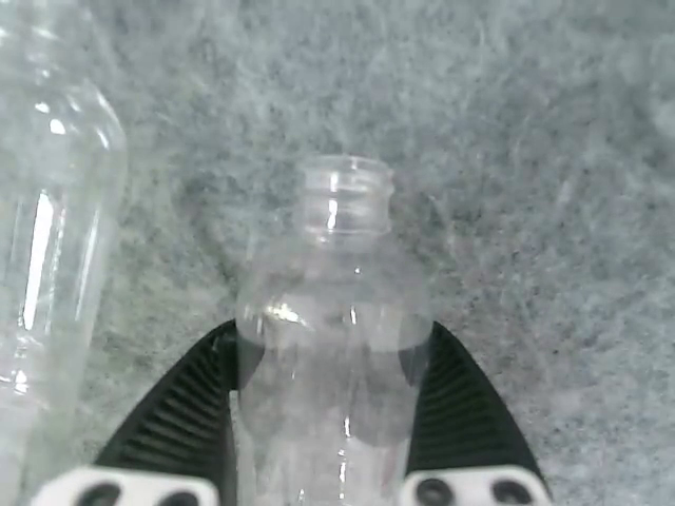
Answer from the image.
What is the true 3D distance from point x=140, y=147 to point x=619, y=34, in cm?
10.8
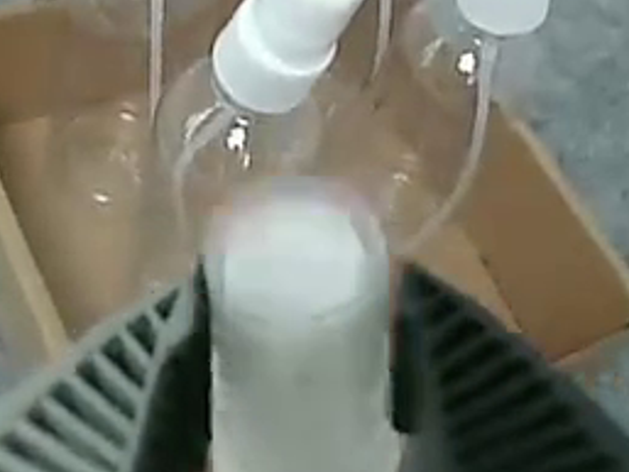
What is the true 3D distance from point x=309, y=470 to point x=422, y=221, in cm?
23.3
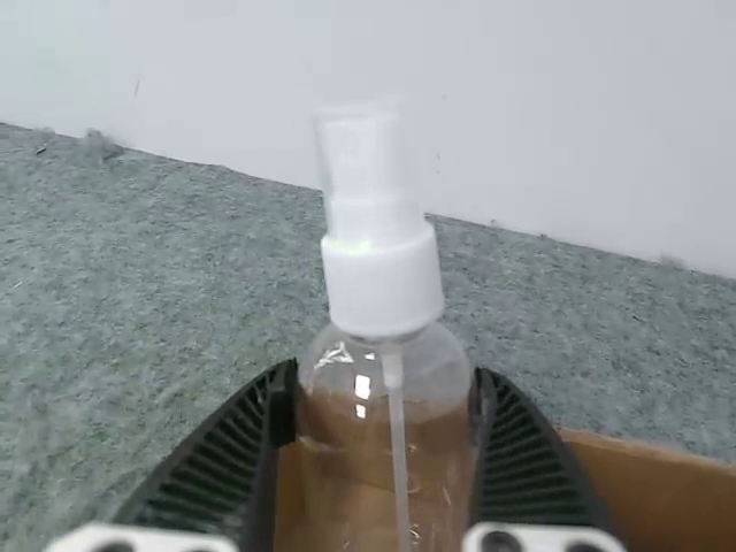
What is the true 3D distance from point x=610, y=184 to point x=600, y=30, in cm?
10.9
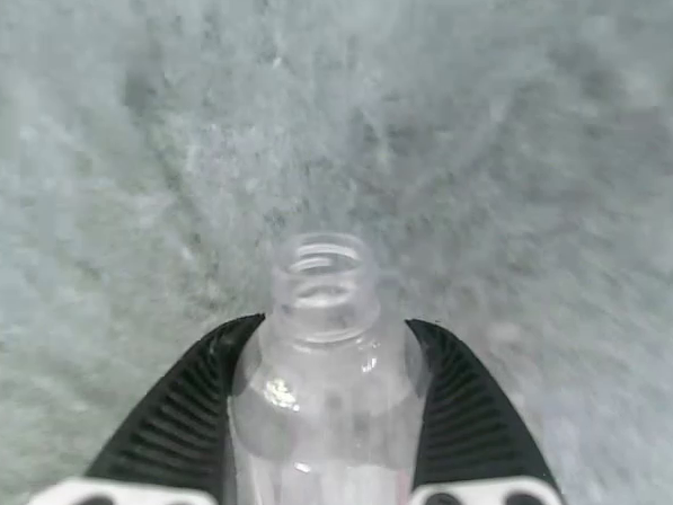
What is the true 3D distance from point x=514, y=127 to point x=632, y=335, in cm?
7.5
